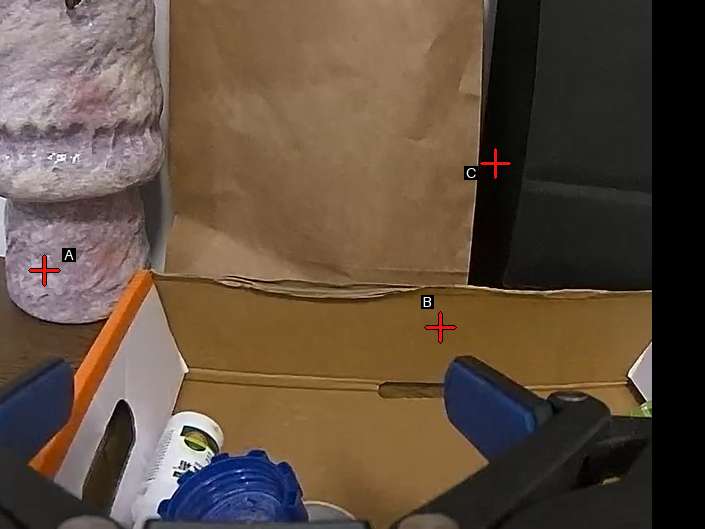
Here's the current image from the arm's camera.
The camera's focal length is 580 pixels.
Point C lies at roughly 352 millimeters from the camera.
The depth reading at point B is 321 millimeters.
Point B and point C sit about 111 millimeters from each other.
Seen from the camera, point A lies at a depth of 350 millimeters.
